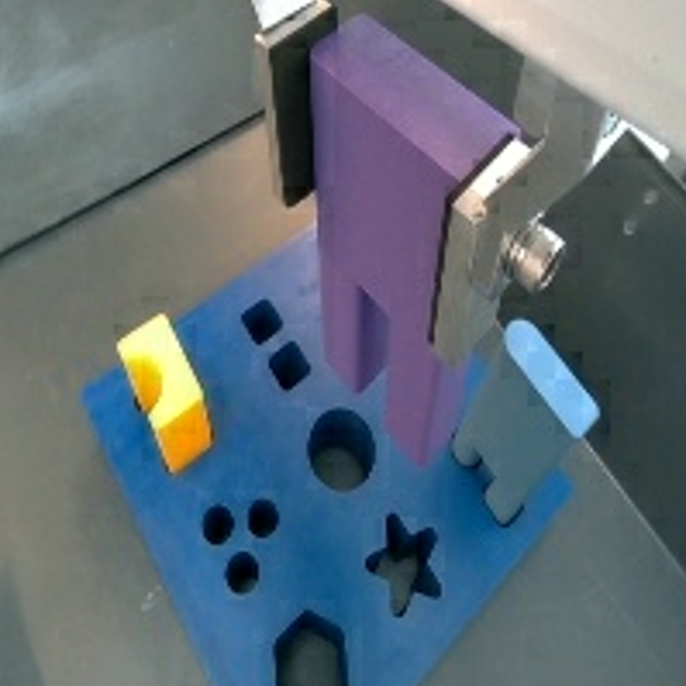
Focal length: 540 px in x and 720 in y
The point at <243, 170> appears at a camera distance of 49.0 centimetres.
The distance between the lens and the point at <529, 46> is 7.9 centimetres.
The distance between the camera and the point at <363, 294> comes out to 16.9 centimetres.
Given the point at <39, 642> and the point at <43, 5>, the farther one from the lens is the point at <43, 5>.
